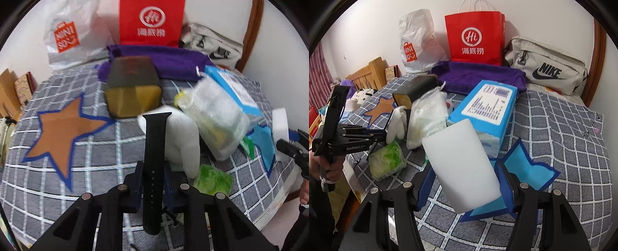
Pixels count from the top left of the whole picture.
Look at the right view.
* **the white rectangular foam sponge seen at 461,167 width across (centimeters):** 5
